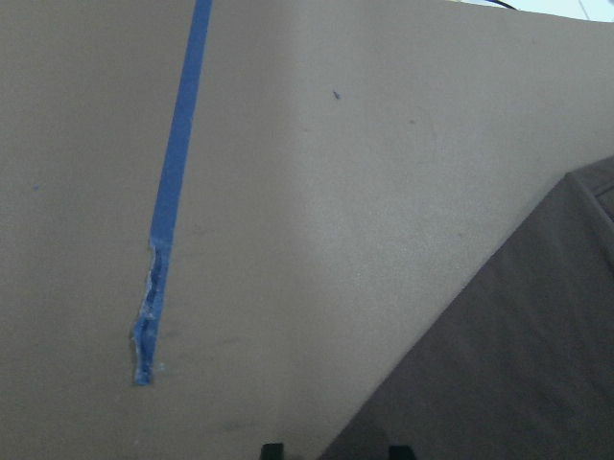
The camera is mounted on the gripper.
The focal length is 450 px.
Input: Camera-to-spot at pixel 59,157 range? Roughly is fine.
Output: About 20 cm.
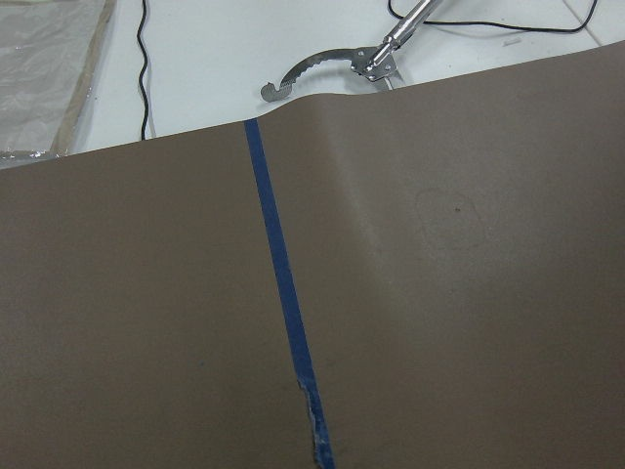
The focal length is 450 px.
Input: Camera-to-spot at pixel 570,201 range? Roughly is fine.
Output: About 30 cm.
